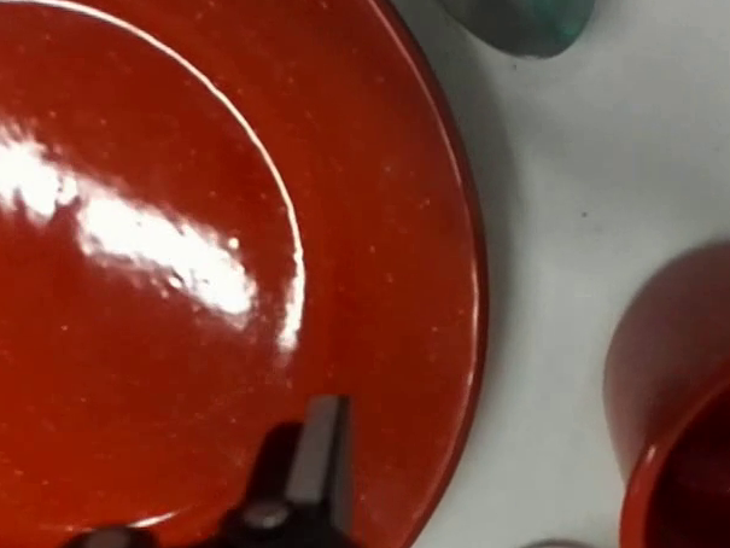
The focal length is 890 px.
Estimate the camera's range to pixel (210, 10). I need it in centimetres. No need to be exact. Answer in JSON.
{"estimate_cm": 22}
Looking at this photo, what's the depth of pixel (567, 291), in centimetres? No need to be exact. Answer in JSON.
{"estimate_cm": 24}
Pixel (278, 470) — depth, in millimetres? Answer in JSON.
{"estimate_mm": 133}
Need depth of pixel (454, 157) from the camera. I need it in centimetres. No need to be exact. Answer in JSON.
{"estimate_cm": 21}
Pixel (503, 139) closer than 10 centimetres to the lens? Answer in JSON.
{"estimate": false}
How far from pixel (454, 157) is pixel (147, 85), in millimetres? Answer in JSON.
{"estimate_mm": 85}
